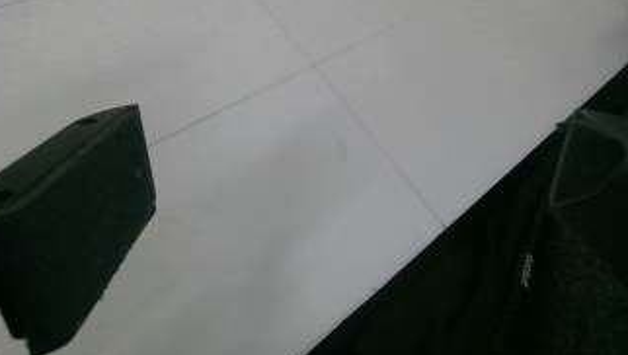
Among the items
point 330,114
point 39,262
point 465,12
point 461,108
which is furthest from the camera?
point 465,12

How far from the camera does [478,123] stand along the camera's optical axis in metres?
0.239

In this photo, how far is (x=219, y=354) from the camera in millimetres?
156

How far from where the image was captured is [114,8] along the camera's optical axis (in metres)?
0.203

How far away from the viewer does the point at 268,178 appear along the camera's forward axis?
190mm

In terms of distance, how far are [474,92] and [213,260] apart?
0.586ft

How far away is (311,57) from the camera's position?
225 millimetres

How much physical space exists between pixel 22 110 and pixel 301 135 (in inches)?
4.61

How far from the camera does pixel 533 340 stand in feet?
0.707

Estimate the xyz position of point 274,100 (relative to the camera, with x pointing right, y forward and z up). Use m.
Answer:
(-0.020, 0.207, 0.038)

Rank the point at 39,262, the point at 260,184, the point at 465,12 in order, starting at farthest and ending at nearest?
the point at 465,12 > the point at 260,184 > the point at 39,262

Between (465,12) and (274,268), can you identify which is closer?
(274,268)

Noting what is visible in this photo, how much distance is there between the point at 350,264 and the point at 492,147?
0.113 m

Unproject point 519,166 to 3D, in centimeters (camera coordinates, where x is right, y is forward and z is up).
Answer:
(11.7, 23.6, 0.6)

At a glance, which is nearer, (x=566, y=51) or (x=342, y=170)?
(x=342, y=170)

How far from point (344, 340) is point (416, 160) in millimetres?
95

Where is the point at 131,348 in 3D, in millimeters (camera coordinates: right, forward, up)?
(-63, 149, -59)

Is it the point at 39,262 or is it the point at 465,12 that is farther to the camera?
the point at 465,12

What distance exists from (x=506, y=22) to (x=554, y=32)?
0.140ft

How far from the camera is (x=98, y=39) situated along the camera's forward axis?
0.636 feet

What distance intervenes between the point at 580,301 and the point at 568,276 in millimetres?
14

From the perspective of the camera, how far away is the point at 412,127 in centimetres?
22.5

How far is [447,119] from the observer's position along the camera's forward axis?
0.767 ft
